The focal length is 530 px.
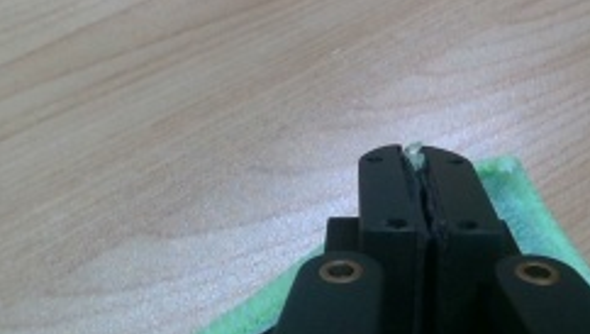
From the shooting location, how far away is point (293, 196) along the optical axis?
0.432 feet

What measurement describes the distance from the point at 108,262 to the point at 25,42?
63 mm

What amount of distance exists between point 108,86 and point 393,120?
0.07m

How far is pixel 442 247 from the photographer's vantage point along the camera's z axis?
7.9 centimetres

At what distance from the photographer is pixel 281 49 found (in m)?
0.15

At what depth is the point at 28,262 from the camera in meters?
0.12

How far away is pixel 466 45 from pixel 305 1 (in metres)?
0.05

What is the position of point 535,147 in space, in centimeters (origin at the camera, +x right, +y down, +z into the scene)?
(6.6, -0.6, 13.8)

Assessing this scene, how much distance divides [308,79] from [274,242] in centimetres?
4.6

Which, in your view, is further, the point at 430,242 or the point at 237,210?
the point at 237,210

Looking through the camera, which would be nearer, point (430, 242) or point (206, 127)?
point (430, 242)

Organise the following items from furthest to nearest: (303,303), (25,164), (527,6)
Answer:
(527,6) → (25,164) → (303,303)

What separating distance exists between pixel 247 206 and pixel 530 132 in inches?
3.12

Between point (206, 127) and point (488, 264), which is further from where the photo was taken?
point (206, 127)

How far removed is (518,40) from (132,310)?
0.417 feet

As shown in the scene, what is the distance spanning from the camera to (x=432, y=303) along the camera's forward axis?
81mm

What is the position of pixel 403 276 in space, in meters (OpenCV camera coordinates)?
(0.017, 0.017, 0.081)

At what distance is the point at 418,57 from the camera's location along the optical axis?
0.15 m

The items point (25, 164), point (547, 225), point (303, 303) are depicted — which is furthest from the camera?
point (25, 164)

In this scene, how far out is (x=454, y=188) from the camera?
0.297ft

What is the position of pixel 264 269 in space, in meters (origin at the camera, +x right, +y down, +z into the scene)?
(-0.007, 0.024, 0.124)

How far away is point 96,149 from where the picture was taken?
0.445ft

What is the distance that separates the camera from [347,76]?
5.73 inches
